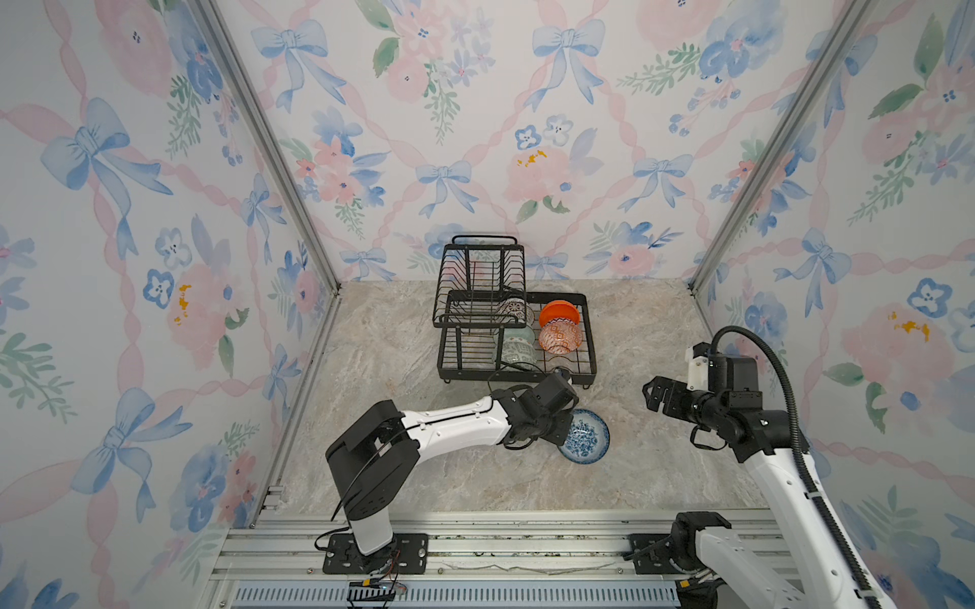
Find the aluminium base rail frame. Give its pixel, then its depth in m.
(476, 559), 0.754 m
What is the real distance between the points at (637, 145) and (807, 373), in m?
0.649
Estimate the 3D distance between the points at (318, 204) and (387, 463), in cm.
84.6
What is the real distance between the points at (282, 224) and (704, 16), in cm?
104.5
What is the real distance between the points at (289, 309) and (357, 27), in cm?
66.6
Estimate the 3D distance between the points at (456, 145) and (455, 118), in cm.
6.3
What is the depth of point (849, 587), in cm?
39.6
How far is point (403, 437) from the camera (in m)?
0.480
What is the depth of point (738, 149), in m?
0.932
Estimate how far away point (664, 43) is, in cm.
77.2
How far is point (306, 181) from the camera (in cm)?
98.6
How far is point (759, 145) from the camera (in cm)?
92.3
